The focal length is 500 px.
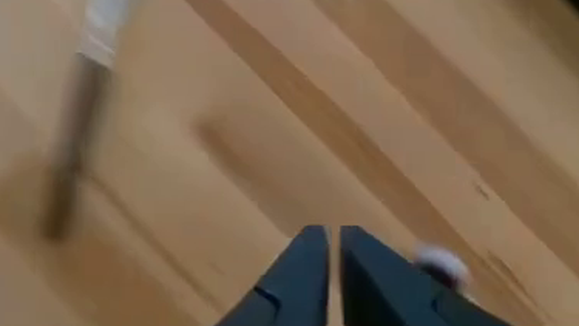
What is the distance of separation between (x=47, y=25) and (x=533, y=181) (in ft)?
0.784

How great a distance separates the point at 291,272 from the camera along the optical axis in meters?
0.081

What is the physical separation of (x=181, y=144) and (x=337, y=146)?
0.235 feet

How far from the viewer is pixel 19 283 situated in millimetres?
221

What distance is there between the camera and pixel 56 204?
0.732 feet

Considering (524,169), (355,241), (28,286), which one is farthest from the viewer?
(524,169)

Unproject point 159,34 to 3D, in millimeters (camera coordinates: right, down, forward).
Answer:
(-59, -58, 229)

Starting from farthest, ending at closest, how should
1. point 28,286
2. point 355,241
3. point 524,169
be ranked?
point 524,169 > point 28,286 > point 355,241

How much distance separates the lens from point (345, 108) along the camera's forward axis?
0.774ft

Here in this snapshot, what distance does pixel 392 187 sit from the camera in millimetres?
237

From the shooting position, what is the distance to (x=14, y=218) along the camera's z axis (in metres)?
0.221

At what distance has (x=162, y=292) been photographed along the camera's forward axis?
226 mm

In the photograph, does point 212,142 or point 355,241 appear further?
point 212,142

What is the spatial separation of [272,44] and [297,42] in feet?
0.038

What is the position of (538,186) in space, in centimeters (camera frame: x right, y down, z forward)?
(12.1, 1.1, 24.3)

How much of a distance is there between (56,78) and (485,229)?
0.211 m

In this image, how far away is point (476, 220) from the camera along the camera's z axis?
0.240 metres

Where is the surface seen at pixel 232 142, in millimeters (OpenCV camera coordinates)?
(-26, -9, 231)

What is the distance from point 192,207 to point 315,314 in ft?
0.549

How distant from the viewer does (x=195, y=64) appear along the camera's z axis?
0.230 meters

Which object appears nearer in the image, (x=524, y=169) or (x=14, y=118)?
(x=14, y=118)

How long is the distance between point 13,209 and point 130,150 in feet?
0.187

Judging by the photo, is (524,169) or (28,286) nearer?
(28,286)
